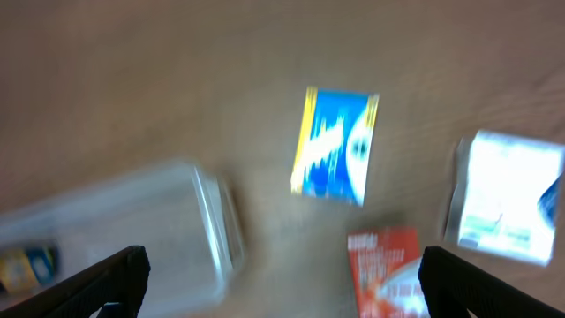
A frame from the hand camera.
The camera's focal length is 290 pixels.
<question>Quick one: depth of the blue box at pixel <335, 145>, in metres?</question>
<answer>around 0.318 m</answer>
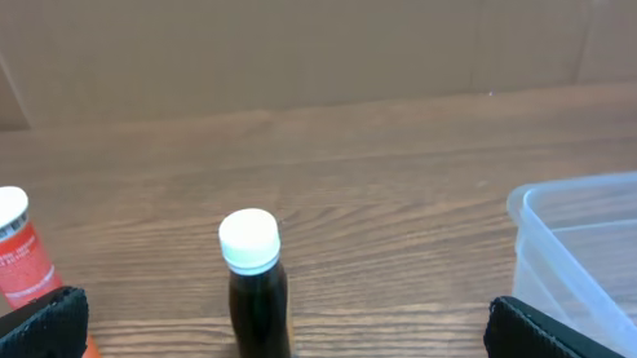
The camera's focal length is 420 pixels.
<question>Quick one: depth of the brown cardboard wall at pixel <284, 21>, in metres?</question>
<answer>around 0.544 m</answer>
